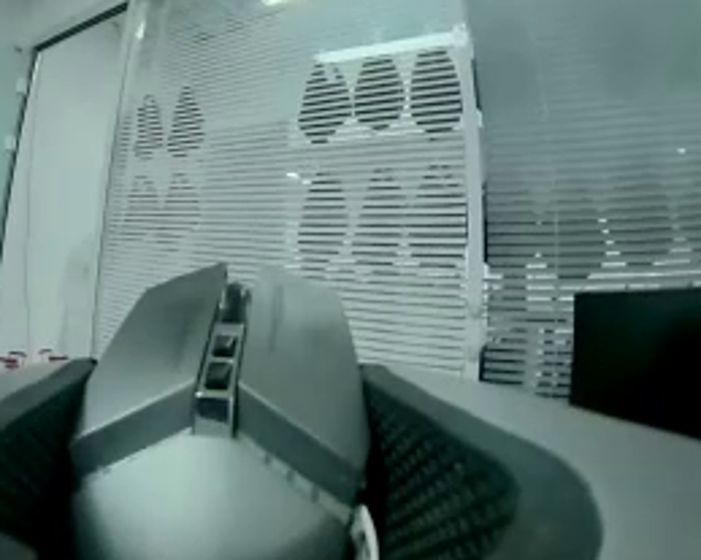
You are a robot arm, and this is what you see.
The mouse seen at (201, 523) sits 3.1 in from the camera.
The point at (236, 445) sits 3.5 in from the camera.
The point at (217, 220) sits 46.7 in from the camera.
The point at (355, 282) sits 41.7 in from the camera.
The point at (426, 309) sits 39.4 in from the camera.
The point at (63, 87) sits 58.8 in from the camera.
